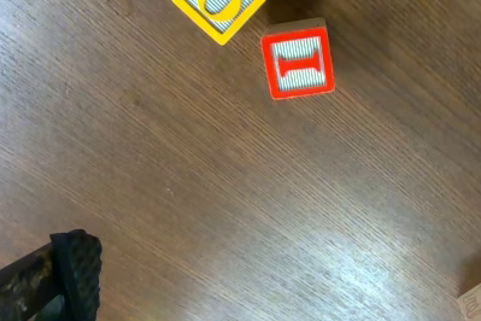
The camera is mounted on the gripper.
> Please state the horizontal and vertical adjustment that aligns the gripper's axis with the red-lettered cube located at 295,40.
0.2 cm to the right, 2.5 cm up
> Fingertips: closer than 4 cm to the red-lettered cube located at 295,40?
no
